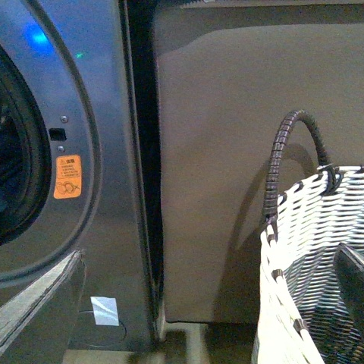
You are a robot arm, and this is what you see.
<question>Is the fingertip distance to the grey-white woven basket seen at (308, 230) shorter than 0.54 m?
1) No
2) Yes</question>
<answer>2)</answer>
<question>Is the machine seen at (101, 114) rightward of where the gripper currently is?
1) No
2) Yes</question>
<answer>1)</answer>
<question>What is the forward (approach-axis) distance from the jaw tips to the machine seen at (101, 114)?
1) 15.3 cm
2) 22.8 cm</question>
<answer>2)</answer>
